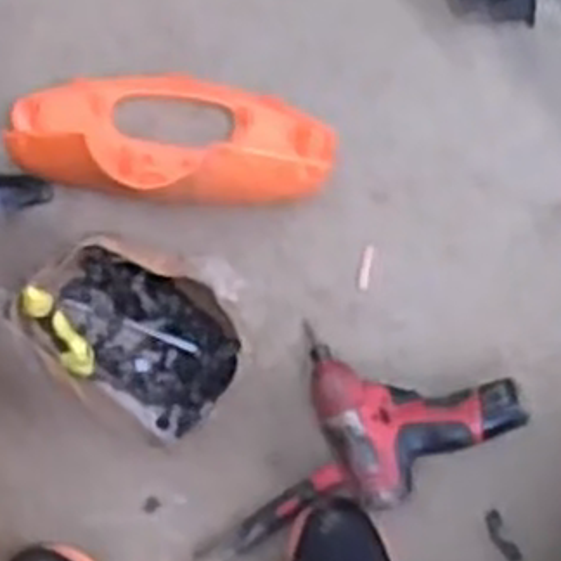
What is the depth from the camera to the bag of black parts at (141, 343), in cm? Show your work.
Edges: (42, 269), (225, 394)
Real span parallel to the image plane: about 21.0 cm
Span in the image = sqrt((225 - 42)^2 + (394 - 269)^2) = 222 px
Focal length: about 1260 px
Distance = focal length * real span / span in the image = 1260 * 21.0 / 222 = 119.2 cm
